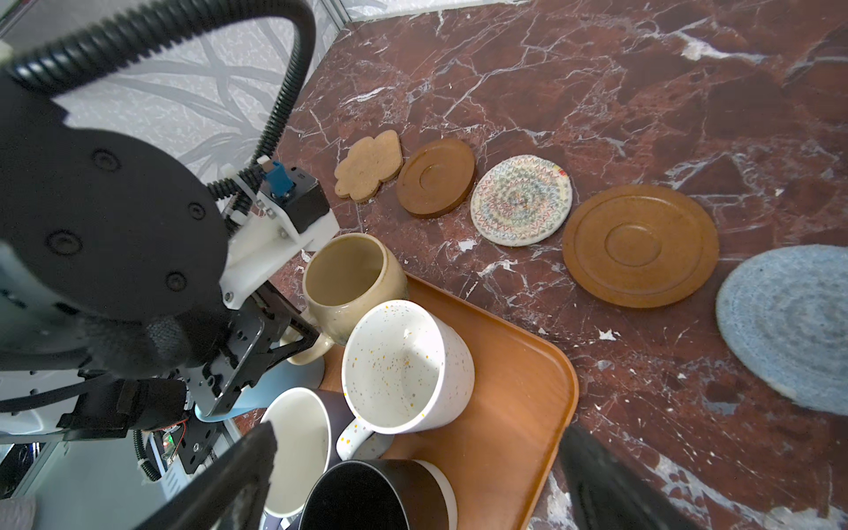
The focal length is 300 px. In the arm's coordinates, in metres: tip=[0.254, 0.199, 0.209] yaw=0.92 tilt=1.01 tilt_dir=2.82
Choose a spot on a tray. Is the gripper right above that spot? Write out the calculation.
Tray: pixel (493, 451)
Where the gripper would land: (515, 429)
Gap right in the image ~ -0.021 m
Gap up in the image ~ -0.016 m
Image right, in the arm's axes = (cos(yaw), sin(yaw)) = (cos(0.92), sin(0.92)) = (0.606, 0.796)
Image up, in the arm's axes = (-sin(yaw), cos(yaw)) = (-0.796, 0.606)
Move = gap right * image right + gap up * image up = -0.021 * (0.606, 0.796) + (-0.016) * (-0.796, 0.606) = (0.000, -0.026) m
Goal = tip + move = (0.254, 0.199) + (0.000, -0.026) = (0.254, 0.173) m
Distance to move = sqrt(0.000**2 + (-0.026)**2) = 0.026 m
Lined up (within 0.02 m)? 0.026 >= 0.02, so no
